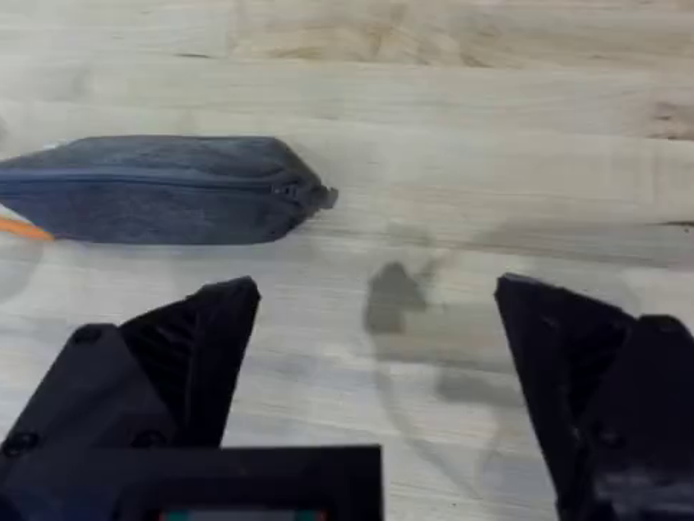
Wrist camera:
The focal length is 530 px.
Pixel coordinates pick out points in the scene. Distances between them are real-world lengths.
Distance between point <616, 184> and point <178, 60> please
14.0 inches
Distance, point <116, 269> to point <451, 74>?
12.3 inches
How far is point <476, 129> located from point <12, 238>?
15.8 inches
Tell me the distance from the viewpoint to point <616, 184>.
14.5 inches
